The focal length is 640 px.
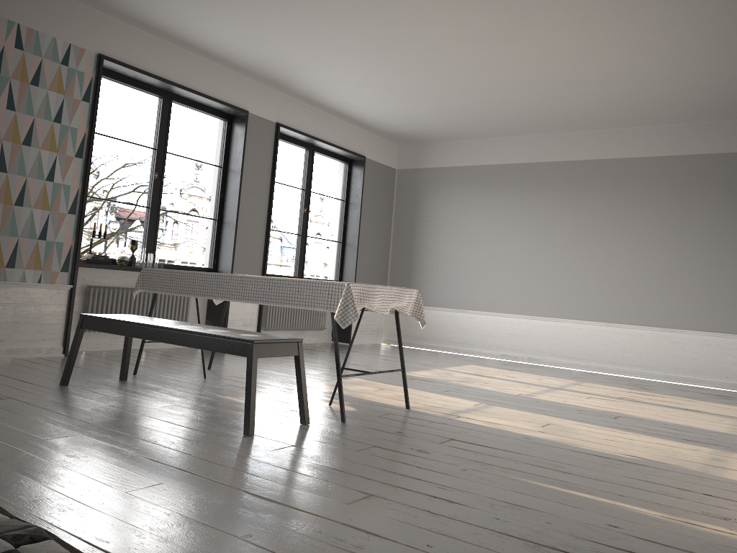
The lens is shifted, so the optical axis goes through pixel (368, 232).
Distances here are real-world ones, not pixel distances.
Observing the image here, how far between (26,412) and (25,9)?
342cm

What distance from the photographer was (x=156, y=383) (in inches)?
172

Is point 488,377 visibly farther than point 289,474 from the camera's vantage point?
Yes

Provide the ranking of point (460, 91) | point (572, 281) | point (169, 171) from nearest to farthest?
point (460, 91)
point (572, 281)
point (169, 171)

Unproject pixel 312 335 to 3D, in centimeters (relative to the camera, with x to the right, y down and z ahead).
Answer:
(-75, 138, 854)

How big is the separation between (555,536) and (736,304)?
5.99m

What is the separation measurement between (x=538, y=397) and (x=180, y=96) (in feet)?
14.8

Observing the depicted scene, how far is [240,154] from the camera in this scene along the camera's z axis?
23.0ft

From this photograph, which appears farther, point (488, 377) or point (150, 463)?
point (488, 377)

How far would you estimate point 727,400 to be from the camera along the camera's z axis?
5918 millimetres

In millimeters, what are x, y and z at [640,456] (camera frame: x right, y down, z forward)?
(1426, 1168, 3333)

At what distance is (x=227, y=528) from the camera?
192cm

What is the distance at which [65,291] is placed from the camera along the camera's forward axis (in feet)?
17.6

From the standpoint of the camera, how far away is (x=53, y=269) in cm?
529

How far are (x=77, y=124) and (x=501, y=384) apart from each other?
172 inches

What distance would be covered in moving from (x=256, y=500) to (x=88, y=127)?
4.31 metres

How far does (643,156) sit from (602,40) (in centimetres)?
278

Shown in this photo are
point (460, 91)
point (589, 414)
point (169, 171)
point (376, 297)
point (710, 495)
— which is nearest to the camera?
point (710, 495)

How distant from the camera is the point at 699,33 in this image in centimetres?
508

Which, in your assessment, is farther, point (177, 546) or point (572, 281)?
point (572, 281)

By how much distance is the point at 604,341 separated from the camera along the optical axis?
770 cm

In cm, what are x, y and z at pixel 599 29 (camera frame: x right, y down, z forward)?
(187, -165, 515)

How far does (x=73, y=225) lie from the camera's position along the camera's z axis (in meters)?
5.43
